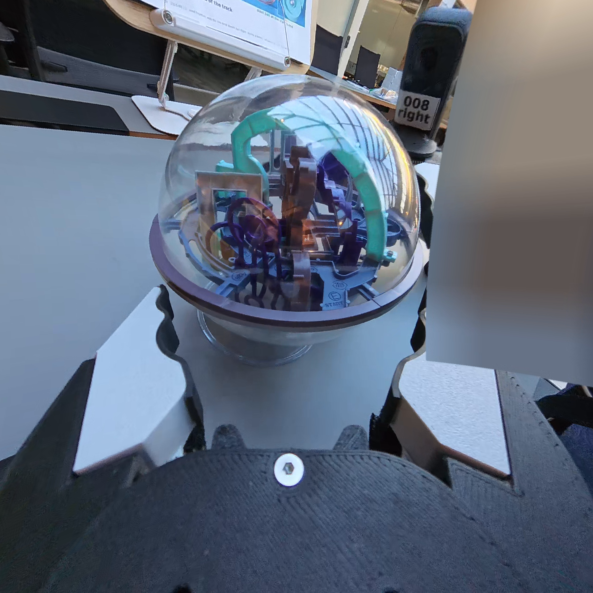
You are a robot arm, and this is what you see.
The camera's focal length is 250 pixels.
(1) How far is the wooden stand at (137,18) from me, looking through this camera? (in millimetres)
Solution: The wooden stand at (137,18) sits about 310 mm away.
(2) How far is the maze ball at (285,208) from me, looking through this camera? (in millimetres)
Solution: The maze ball at (285,208) sits about 110 mm away.
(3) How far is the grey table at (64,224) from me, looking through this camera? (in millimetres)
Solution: The grey table at (64,224) sits about 226 mm away.
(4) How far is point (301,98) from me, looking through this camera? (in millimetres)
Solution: Point (301,98) sits about 116 mm away.
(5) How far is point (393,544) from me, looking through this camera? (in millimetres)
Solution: Point (393,544) sits about 41 mm away.
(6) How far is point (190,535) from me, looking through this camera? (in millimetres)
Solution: Point (190,535) sits about 42 mm away.
